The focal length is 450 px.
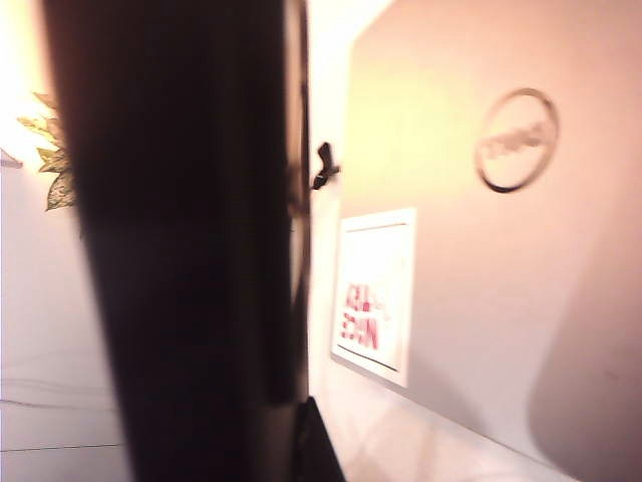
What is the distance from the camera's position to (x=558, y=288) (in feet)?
0.498

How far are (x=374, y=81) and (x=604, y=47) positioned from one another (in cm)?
16.2

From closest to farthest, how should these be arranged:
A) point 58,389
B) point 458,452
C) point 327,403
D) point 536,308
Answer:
1. point 536,308
2. point 458,452
3. point 327,403
4. point 58,389

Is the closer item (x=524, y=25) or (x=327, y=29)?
(x=524, y=25)

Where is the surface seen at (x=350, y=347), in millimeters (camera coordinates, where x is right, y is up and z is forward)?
(15, -68, 285)

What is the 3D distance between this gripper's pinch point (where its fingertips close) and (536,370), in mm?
101

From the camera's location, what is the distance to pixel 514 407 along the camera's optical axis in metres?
0.164

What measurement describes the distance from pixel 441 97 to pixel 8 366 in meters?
0.894

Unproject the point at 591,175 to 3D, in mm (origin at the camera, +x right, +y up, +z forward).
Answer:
(83, 20, 144)

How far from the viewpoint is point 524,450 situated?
0.159 metres

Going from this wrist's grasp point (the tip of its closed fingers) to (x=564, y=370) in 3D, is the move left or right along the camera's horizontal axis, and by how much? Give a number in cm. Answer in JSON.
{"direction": "right", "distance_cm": 8.5}

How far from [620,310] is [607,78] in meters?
0.071

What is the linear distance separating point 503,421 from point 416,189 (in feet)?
0.378

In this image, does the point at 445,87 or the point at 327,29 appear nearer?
the point at 445,87

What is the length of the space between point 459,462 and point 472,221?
0.115m

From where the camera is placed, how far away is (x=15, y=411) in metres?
0.771

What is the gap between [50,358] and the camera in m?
0.826

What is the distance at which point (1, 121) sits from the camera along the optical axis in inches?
34.95

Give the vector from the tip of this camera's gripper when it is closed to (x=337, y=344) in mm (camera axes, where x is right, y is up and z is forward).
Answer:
(16, -33, 207)

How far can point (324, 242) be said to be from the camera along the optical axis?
397mm

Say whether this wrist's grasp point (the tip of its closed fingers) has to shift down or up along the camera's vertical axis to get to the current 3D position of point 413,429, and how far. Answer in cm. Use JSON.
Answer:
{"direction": "down", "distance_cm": 6.7}

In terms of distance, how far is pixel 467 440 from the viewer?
8.41 inches

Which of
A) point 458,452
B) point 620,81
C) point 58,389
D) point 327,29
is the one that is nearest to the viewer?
point 620,81

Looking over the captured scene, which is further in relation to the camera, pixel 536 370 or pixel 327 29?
pixel 327 29

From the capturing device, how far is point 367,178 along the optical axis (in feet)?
0.941

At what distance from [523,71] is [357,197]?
14.0 centimetres

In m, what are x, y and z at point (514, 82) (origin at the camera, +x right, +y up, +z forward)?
(0.073, 0.061, 0.179)
